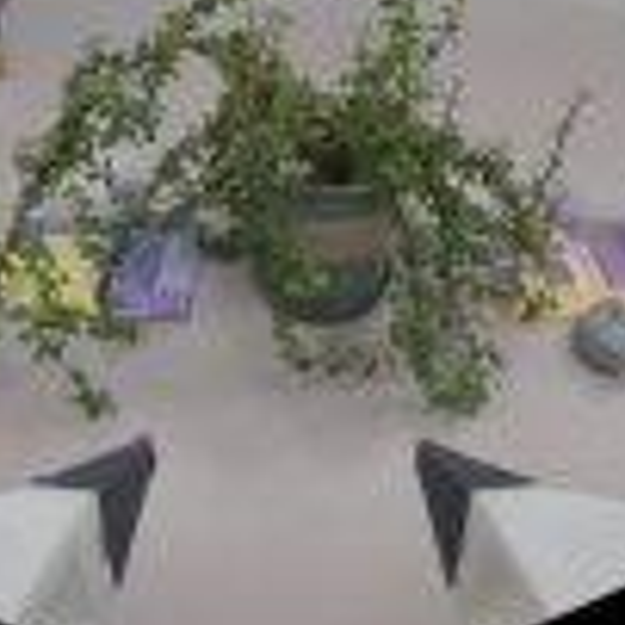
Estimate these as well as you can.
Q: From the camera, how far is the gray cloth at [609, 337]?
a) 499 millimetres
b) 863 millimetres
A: a
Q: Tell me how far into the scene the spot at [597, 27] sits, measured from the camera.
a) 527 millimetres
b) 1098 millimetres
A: a
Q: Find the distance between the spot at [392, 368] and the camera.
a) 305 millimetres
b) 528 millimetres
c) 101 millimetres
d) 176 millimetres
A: b
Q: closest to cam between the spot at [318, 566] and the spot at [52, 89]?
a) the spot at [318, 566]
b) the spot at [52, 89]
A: a
